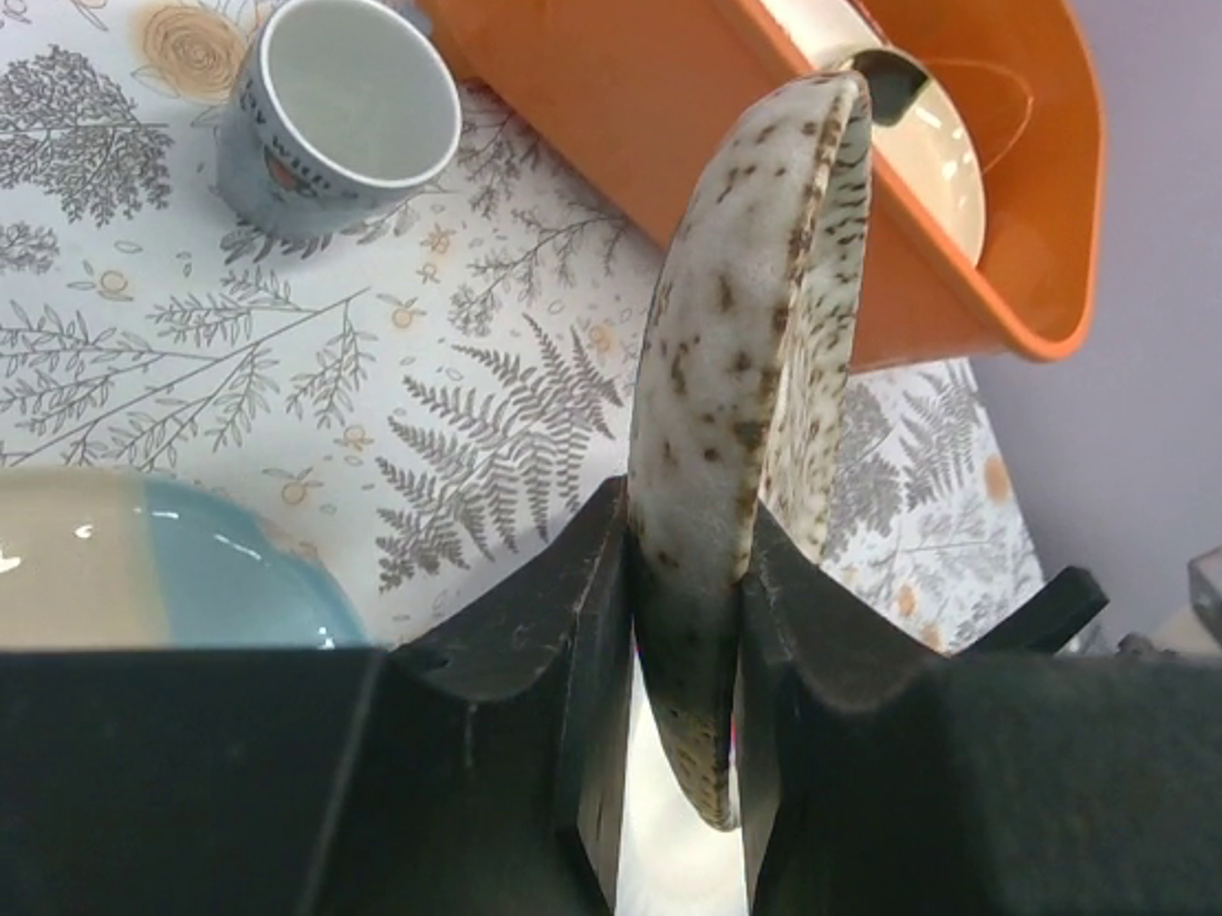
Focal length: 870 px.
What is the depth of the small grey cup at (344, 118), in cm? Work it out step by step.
Physical size ≈ 9.2 cm
Opposite edges: (294, 240), (390, 10)
Size in the image = √((390 − 294)² + (240 − 10)²) = 249 px
Depth = focal length × physical size ÷ size in the image = 870 × 9.2 ÷ 249 = 32.1 cm
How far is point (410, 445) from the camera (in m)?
0.36
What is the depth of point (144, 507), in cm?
27.4
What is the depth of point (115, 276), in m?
0.30
